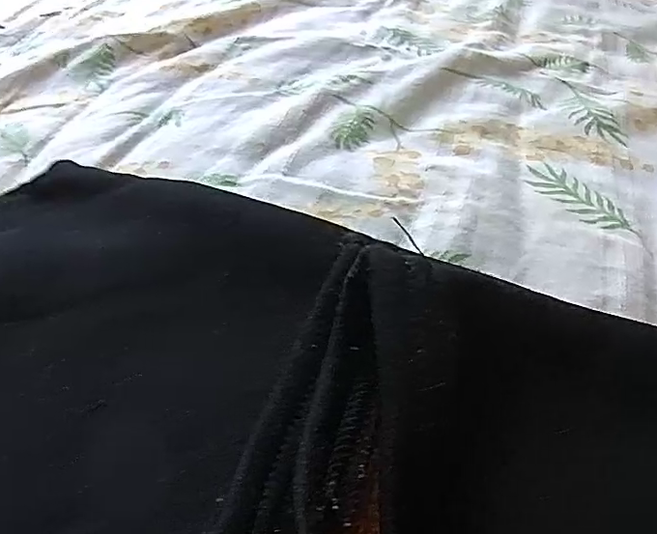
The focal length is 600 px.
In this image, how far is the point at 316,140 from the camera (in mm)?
277

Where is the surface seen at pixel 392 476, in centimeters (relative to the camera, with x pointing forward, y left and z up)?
(12.5, -1.5, -4.5)

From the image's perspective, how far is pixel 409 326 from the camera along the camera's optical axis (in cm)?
14.8

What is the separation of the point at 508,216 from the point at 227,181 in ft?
0.392

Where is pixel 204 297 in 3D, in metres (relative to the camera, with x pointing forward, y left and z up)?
(0.183, 0.039, -0.009)

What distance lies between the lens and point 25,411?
6.33 inches

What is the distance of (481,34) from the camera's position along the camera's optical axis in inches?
15.08

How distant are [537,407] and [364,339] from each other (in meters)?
0.051

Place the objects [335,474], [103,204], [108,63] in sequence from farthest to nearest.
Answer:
[108,63]
[103,204]
[335,474]

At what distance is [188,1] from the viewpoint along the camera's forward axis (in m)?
0.462

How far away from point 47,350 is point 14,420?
26 mm

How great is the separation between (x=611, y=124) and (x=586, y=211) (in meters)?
0.091

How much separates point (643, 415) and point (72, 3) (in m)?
0.564

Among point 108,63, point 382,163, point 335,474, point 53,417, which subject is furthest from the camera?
point 108,63

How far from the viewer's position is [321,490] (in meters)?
0.132

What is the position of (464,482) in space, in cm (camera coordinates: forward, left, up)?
(13.8, -3.5, -5.2)

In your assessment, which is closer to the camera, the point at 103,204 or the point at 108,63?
the point at 103,204

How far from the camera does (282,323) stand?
17.4 centimetres

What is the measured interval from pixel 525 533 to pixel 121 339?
130mm

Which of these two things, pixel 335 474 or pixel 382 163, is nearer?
pixel 335 474

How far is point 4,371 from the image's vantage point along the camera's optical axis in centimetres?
17.1

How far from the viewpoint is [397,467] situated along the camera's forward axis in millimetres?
126
